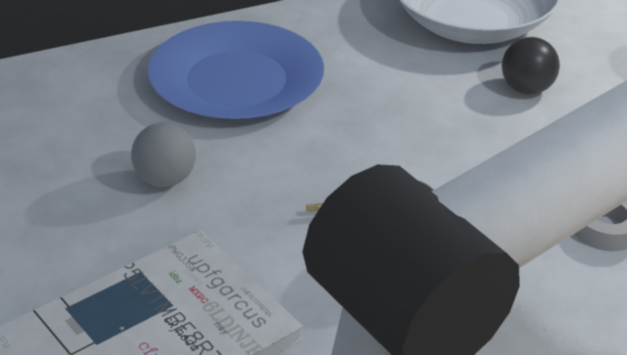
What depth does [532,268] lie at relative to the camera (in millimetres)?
972

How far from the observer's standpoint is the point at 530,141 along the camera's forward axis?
0.463 m

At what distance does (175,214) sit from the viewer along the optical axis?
3.327ft

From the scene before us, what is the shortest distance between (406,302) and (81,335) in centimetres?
52.2

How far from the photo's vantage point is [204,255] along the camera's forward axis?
95.3 cm

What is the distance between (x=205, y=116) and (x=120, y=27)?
0.391 metres

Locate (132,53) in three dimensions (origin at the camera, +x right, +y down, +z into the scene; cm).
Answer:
(-18.6, -12.8, 121.0)

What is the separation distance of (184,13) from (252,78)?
357mm

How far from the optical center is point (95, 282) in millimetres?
926

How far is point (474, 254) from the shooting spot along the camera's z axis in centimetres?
40.9

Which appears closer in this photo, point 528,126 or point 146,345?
point 146,345

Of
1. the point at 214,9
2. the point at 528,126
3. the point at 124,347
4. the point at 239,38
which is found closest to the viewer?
the point at 124,347

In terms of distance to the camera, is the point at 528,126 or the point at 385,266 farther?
the point at 528,126

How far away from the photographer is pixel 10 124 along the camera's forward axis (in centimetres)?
111.0

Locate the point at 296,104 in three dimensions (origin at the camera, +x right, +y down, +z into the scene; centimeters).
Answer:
(-1.7, -6.9, 111.6)

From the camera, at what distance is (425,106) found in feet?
3.768

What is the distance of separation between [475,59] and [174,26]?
1.054 feet

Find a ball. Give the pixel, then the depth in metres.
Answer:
(530, 65), 1.129 metres
